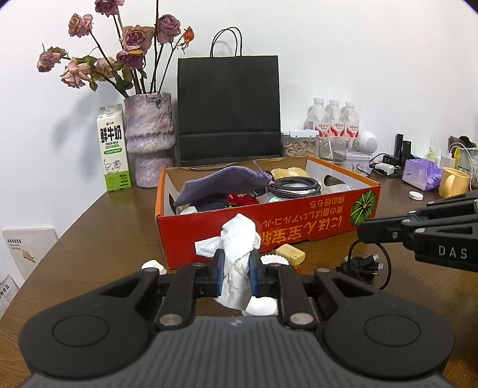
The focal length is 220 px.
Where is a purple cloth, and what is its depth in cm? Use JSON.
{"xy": [238, 179], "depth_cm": 33.7}
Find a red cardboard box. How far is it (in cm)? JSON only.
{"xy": [291, 221], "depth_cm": 27.3}
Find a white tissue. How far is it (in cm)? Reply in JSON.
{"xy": [239, 237], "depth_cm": 15.6}
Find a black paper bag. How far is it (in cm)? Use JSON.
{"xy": [228, 97], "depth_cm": 51.4}
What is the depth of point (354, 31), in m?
0.554
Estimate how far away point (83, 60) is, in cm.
33.9
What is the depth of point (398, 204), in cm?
40.3
